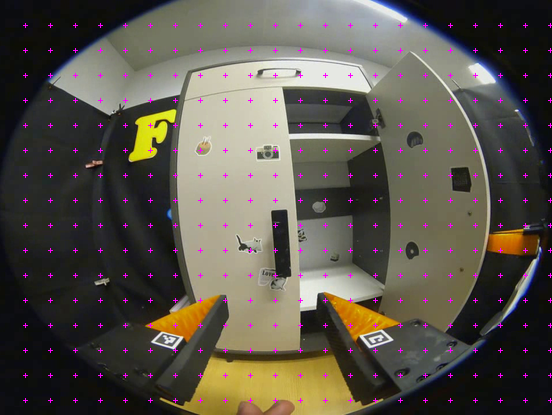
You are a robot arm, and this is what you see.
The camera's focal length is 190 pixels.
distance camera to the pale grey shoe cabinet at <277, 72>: 367 mm
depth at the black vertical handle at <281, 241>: 331 mm
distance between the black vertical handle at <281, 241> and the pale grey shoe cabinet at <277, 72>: 484 mm
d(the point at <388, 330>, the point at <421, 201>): 315 mm
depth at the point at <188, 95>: 357 mm
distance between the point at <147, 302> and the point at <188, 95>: 1110 mm
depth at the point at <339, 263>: 668 mm
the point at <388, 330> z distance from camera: 63 mm
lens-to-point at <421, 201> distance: 271 mm
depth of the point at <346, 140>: 411 mm
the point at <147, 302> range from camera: 702 mm
